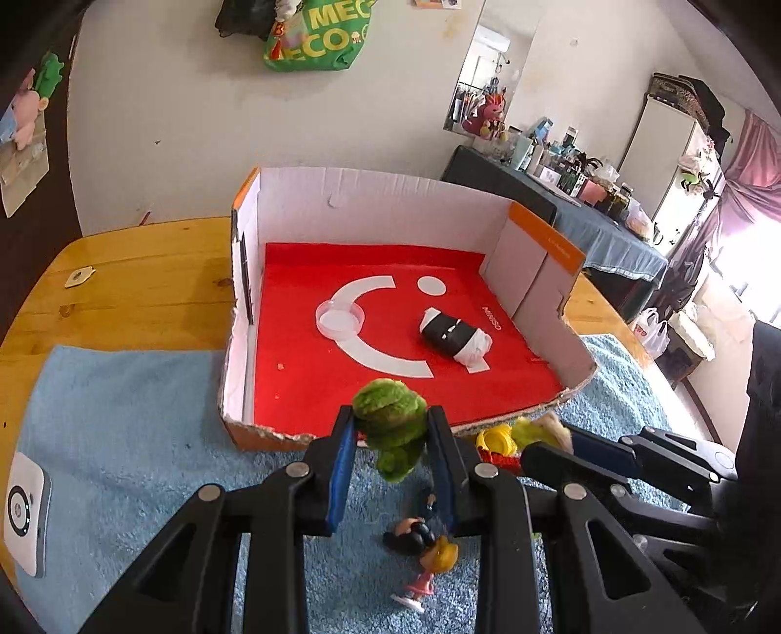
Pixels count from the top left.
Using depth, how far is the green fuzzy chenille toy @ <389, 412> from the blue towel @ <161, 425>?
6.7 in.
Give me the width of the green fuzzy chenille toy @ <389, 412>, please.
1.0 in.
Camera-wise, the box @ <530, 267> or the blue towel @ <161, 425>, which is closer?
The blue towel.
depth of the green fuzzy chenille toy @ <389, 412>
4.2 in.
